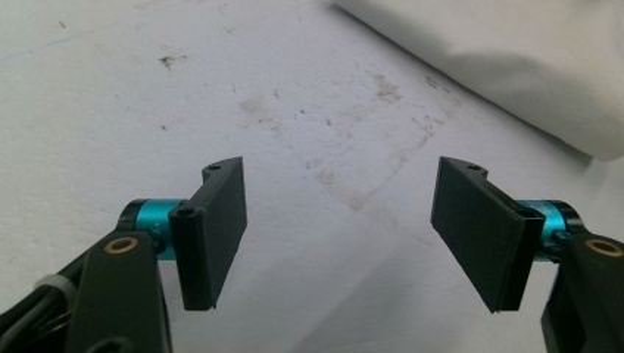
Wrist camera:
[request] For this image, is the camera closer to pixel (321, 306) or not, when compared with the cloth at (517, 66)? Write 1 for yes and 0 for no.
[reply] 1
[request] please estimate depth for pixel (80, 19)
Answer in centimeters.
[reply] 16.9
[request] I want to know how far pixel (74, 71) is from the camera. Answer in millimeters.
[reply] 149
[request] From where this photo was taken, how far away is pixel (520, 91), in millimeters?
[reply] 173
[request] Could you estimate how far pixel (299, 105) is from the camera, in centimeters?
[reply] 16.0
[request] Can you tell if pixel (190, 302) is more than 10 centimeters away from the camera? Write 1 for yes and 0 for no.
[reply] 0
